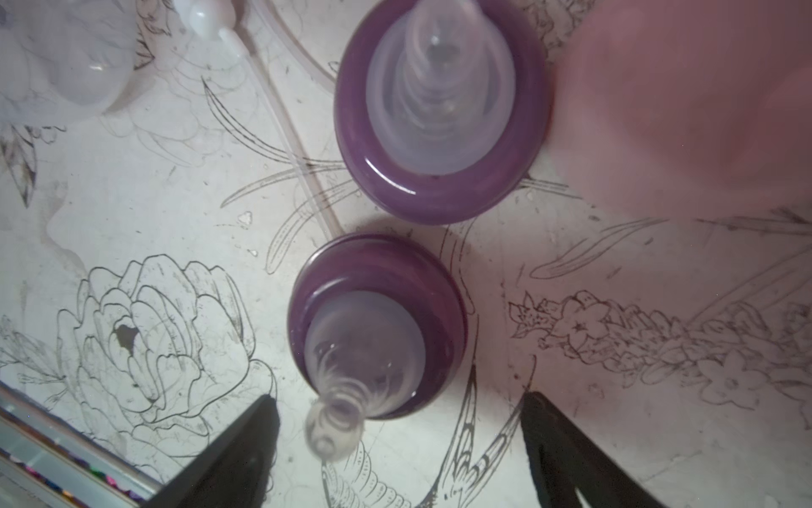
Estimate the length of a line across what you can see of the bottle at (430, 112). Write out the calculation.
Physical size ≈ 6.4 cm
Edges: (334, 112), (548, 112)
Size in pixels = 548 - 334 = 214 px
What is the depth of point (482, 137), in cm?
7.6
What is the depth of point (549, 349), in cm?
10.9
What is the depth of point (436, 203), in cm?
8.8
